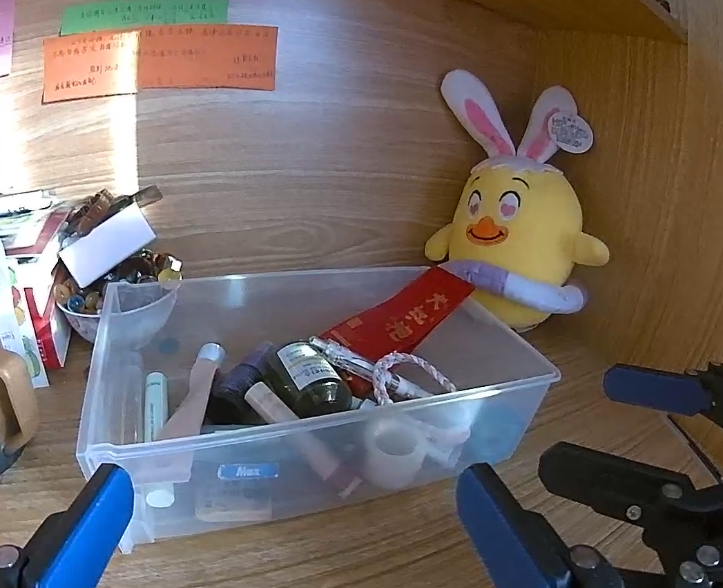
- How long would a straight line from the spot at pixel (251, 387) to the spot at pixel (135, 48) be (inches)? No need to be exact.
- Roughly 12 inches.
- Let me know the depth of the spot at pixel (376, 456). Report lengths in inches. No need to be exact.
- Roughly 8 inches.
- Need depth of the spot at pixel (639, 504) from the camera. Report lengths in inches. No need to be exact.
- Roughly 4 inches.
- Distance of the spot at pixel (82, 246) relative to the spot at pixel (639, 504) (inches)? No need to be exact.
- Roughly 14 inches.
- Would the spot at pixel (251, 387) be farther from the viewpoint than the spot at pixel (627, 144)?
- No.
- The spot at pixel (82, 246) — depth (inches)? No need to be exact.
- Roughly 10 inches.
- So how far away from us is the spot at pixel (454, 476) in this picture (inches)? No need to be exact.
- Roughly 10 inches.
- Quick check: how far is the spot at pixel (454, 476) from the spot at pixel (376, 456) (inches)? No need to be exact.
- Roughly 3 inches.
